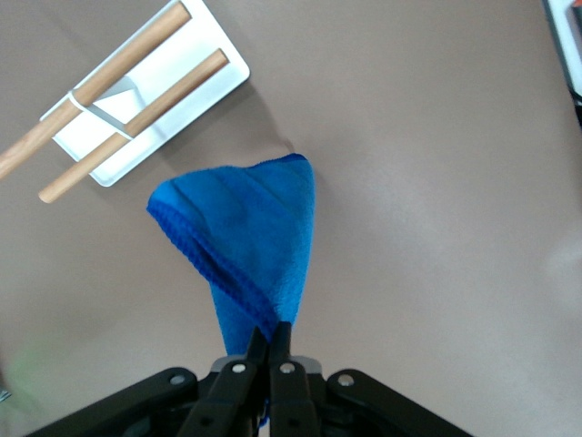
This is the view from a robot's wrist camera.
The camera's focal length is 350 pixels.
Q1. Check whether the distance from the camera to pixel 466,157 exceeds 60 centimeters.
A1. No.

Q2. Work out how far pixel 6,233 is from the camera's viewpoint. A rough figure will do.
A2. About 19 inches from the camera.

